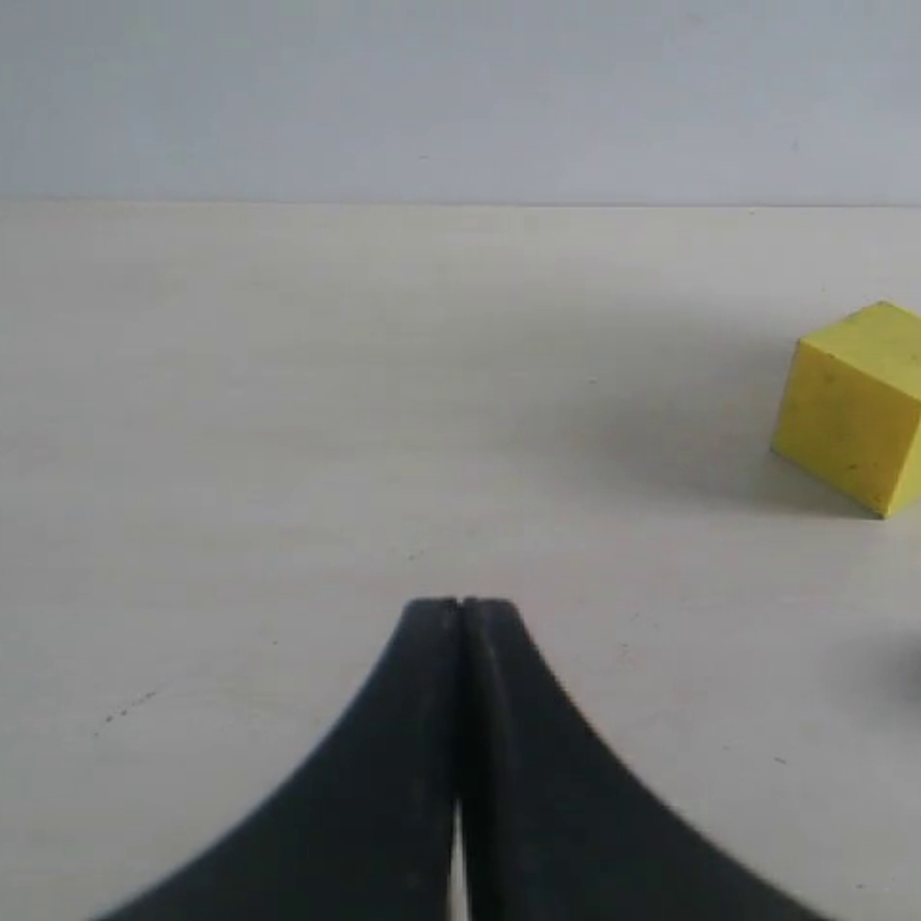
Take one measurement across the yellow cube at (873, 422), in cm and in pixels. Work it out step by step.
Actual span: about 8.1 cm
Opposite edges: (844, 490), (919, 318)
Span in pixels = sqrt((919 - 844)^2 + (490 - 318)^2) = 188 px
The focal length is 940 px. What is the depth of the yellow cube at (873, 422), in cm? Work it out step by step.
Distance from the camera = focal length * actual span / span in pixels = 940 * 8.1 / 188 = 40.5 cm
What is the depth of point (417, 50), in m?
0.606
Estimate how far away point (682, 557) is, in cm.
37.8
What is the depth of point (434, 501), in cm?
40.5
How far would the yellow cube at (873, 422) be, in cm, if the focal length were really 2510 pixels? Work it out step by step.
Distance from the camera = focal length * actual span / span in pixels = 2510 * 8.1 / 188 = 108.1 cm
